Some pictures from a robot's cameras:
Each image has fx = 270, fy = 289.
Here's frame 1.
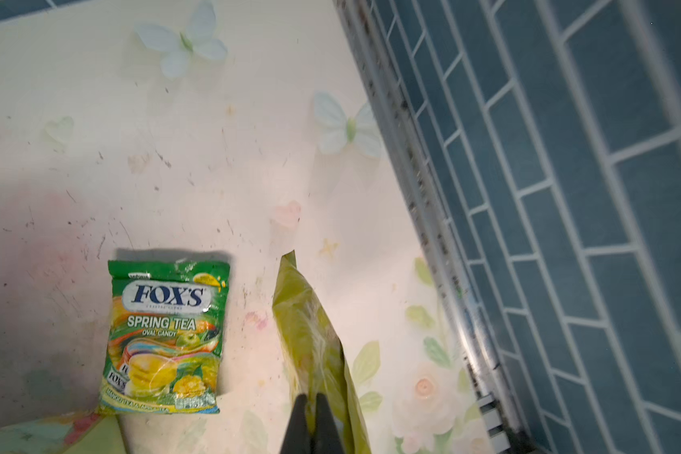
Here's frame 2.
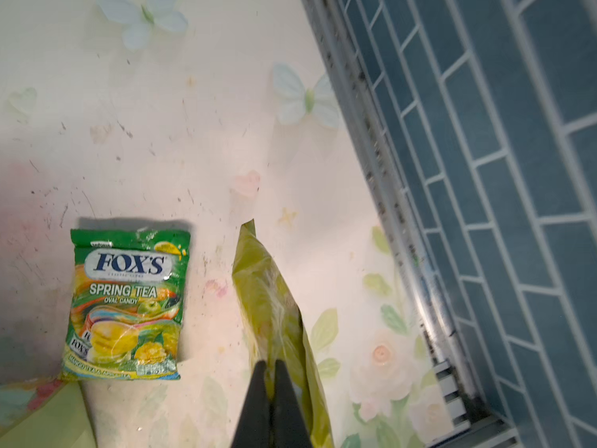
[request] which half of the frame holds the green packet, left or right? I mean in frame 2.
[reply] left
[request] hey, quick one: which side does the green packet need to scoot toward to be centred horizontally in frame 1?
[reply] right
